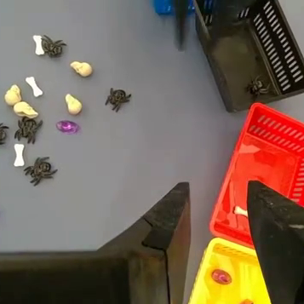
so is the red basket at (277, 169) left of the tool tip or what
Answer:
No.
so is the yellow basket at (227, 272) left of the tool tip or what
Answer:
No.
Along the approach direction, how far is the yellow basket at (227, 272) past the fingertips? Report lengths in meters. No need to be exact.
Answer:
Approx. 0.15 meters.
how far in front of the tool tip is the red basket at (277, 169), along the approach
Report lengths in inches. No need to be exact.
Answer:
Approx. 9 inches.
